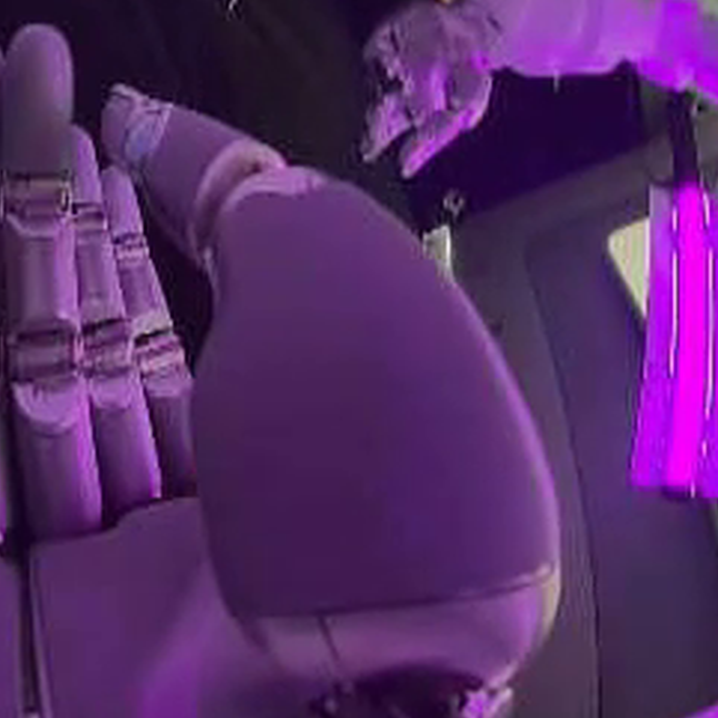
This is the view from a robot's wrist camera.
| farther of the point at (510, 326) and the point at (481, 230) | the point at (481, 230) |
| Distance (the point at (436, 227), the point at (481, 230)) | 35 centimeters |
| the point at (475, 171) depth value | 282 centimeters |
| the point at (436, 227) depth from viewpoint | 304 centimeters |
| the point at (424, 215) observed depth | 307 centimeters |
| the point at (445, 227) depth (from camera) | 302 centimeters |
| dist the point at (445, 227) to the point at (510, 326) | 91 centimeters |
